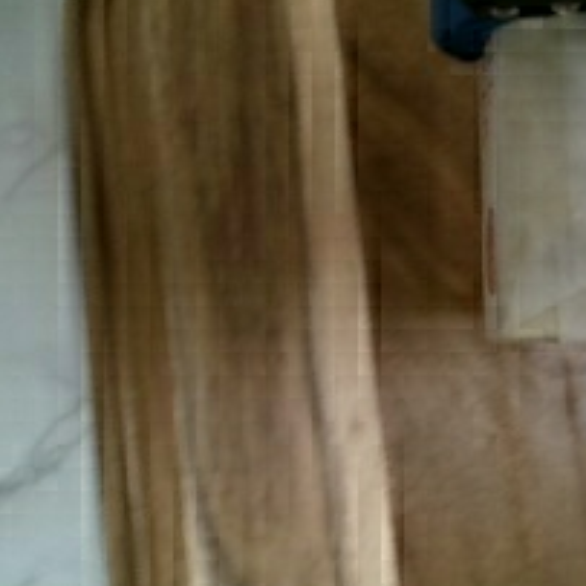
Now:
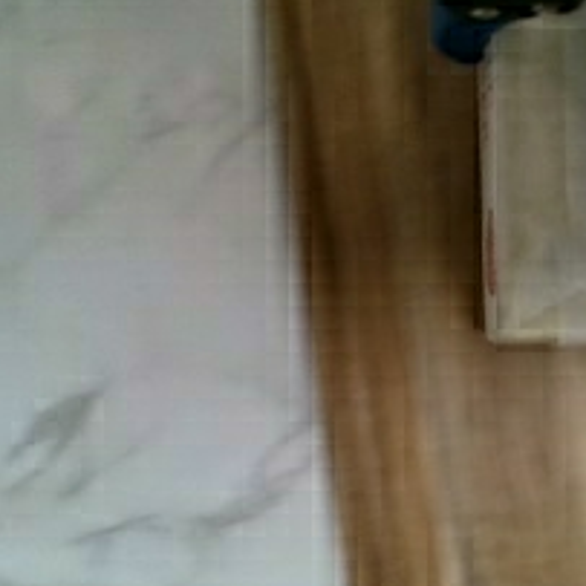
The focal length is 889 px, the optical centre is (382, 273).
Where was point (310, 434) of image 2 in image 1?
[80, 414]
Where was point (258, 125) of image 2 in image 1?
[54, 152]
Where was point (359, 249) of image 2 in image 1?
[130, 256]
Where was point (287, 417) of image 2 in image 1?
[66, 398]
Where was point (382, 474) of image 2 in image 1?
[140, 438]
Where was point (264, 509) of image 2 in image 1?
[42, 475]
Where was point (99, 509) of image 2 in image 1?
out of view
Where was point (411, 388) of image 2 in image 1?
[167, 367]
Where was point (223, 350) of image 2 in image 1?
[14, 341]
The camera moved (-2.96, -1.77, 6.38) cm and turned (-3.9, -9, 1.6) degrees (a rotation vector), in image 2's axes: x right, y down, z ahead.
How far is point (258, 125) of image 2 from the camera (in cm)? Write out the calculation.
Match in image 1: (54, 152)
Lens distortion: small
Corrected for the turn = (54, 152) rotated by (3.9, 9, -1.6) degrees = (199, 103)
Parallax in x = 199 − 258 = -59 px
Pixels from centre = 199 − 382 = -183 px
Depth = (focal length × move right − pixels from centre × move ahead) ÷ parallax = (889 × (-2.96) − (-183) × 6.38) ÷ (-59) = (-2631.44 − (-1167.54)) ÷ (-59) = -1463.9 ÷ (-59) = 24.8 cm
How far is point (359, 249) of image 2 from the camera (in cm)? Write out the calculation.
Match in image 1: (130, 256)
Lens distortion: small
Corrected for the turn = (130, 256) rotated by (3.9, 9, -1.6) degrees = (274, 202)
Parallax in x = 274 − 359 = -85 px
Pixels from centre = 274 − 382 = -108 px
Depth = (focal length × move right − pixels from centre × move ahead) ÷ parallax = (889 × (-2.96) − (-108) × 6.38) ÷ (-85) = (-2631.44 − (-689.04)) ÷ (-85) = -1942.4 ÷ (-85) = 22.9 cm
